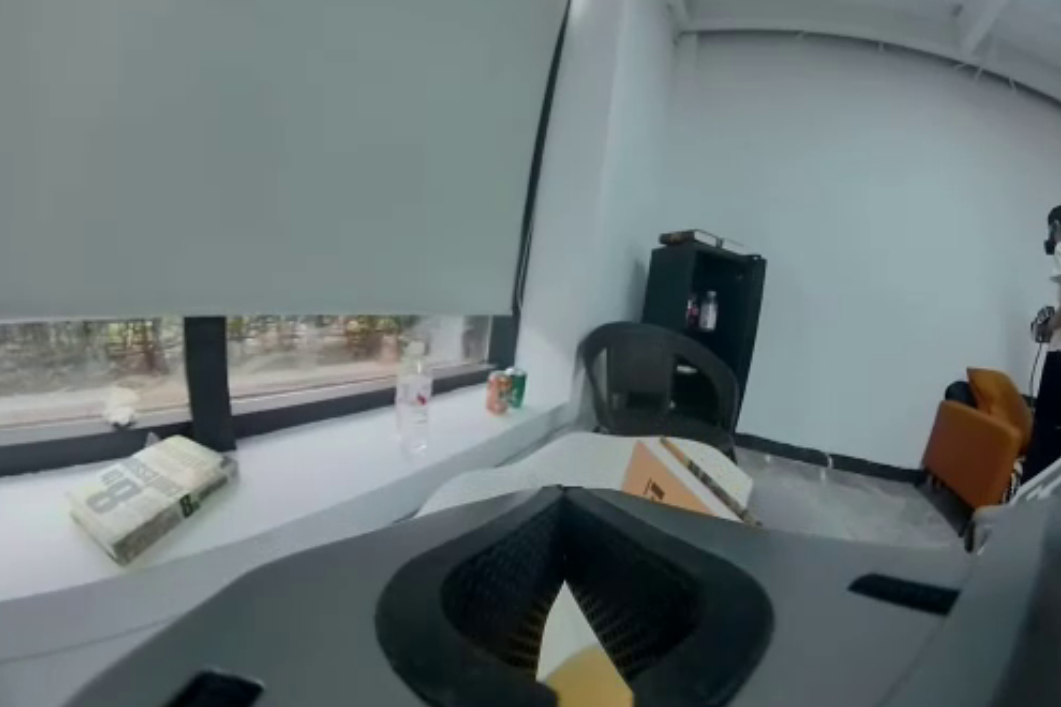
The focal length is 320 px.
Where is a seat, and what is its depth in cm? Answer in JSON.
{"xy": [633, 363], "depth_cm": 117.9}
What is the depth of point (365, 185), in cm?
60.2
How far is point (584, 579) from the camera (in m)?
0.090
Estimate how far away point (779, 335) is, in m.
1.716
